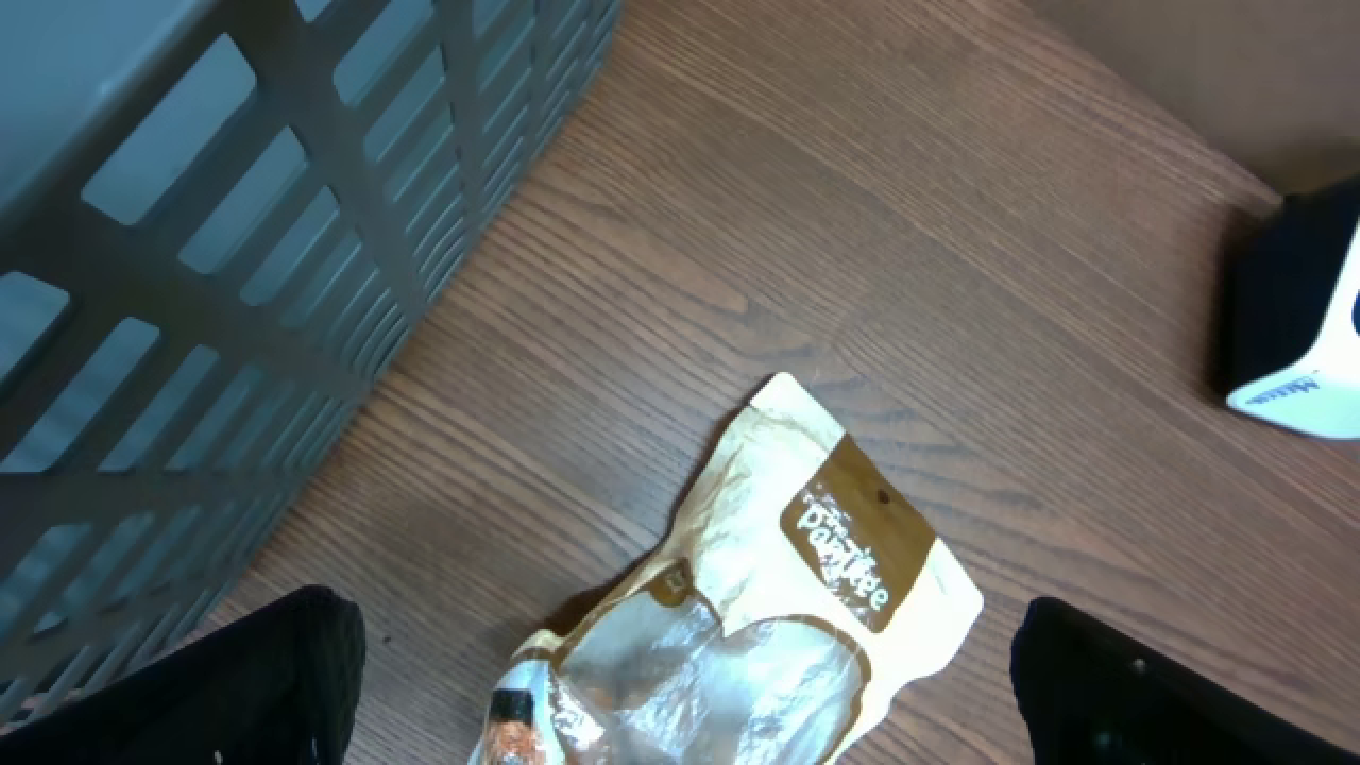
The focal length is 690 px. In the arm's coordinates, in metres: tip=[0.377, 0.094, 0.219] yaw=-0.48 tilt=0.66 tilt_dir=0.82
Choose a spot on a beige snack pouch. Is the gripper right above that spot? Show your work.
Beige snack pouch: pixel (800, 602)
Spot straight below the gripper: (578, 542)
Gap right in the image ≈ 0.093 m
Gap up in the image ≈ -0.023 m
Image right, in the arm's axes = (cos(yaw), sin(yaw)) = (cos(-0.48), sin(-0.48)) = (0.887, -0.462)
Image up, in the arm's axes = (-sin(yaw), cos(yaw)) = (0.462, 0.887)
Move = gap right × image right + gap up × image up = 0.093 × (0.887, -0.462) + (-0.023) × (0.462, 0.887) = (0.072, -0.063) m
Goal = tip + move = (0.377, 0.094) + (0.072, -0.063) = (0.449, 0.031) m
Length of the move = √(0.072² + (-0.063)²) = 0.096 m
Lined up (within 0.02 m)? 0.096 ≥ 0.02, so no
